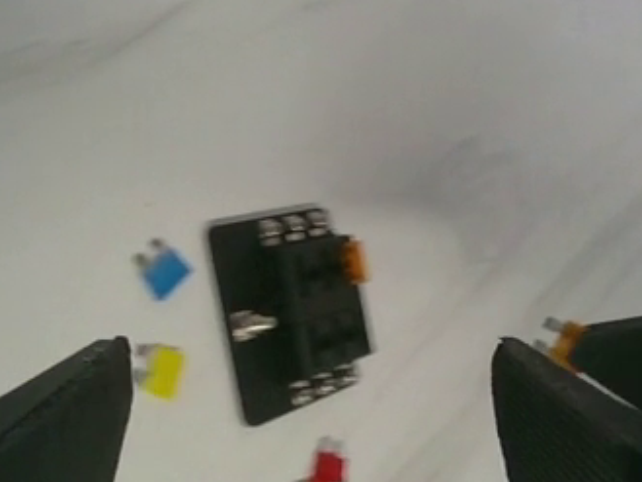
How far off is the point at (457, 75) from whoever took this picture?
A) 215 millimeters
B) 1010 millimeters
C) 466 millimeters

C

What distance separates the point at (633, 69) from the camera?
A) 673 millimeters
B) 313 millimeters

A

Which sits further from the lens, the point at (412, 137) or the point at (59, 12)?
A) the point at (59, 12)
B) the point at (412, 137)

B

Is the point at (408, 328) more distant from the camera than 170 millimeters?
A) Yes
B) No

A

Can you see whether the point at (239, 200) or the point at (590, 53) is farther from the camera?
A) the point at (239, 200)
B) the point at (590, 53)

B

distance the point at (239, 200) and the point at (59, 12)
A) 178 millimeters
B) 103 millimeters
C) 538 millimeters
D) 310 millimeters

B

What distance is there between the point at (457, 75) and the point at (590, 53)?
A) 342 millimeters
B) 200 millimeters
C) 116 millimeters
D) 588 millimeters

B

